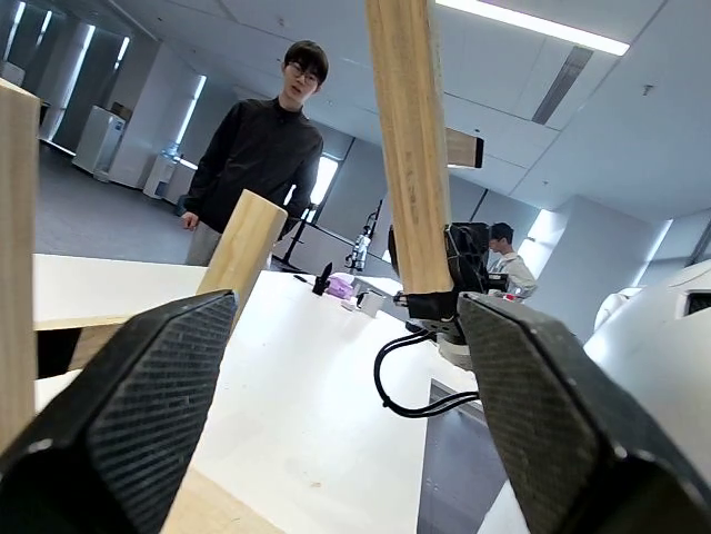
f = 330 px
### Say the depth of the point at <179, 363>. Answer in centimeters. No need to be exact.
7 centimeters.

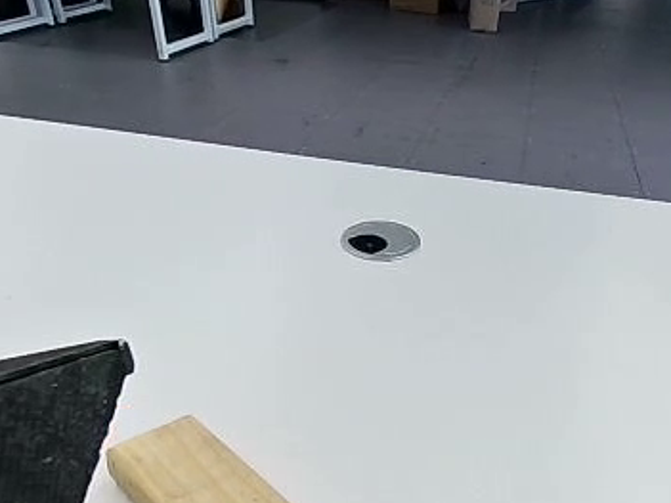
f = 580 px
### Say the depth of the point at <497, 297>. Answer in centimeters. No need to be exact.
36 centimeters.

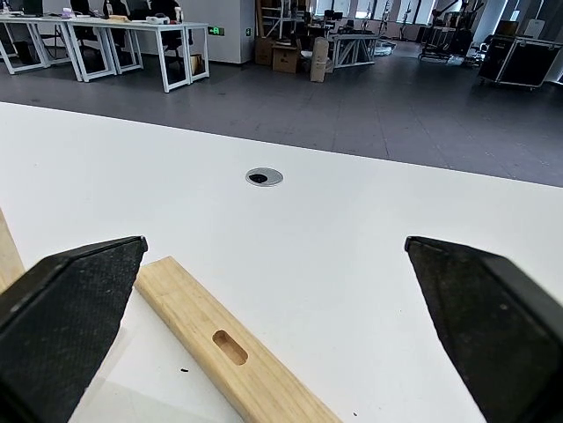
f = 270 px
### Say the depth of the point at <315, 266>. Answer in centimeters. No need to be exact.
27 centimeters.

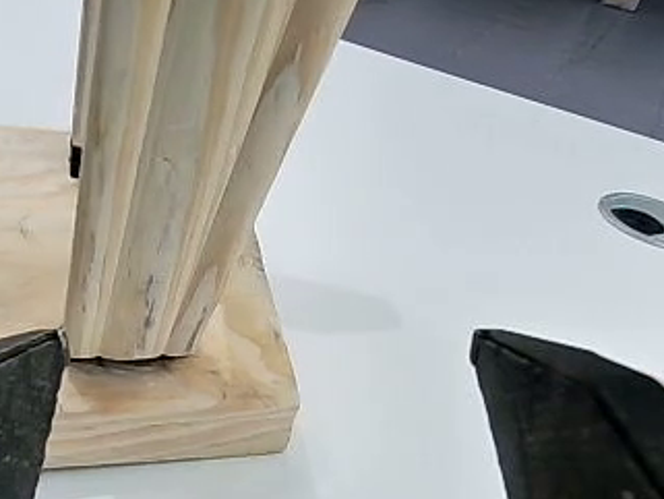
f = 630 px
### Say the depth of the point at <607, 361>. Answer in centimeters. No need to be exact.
8 centimeters.

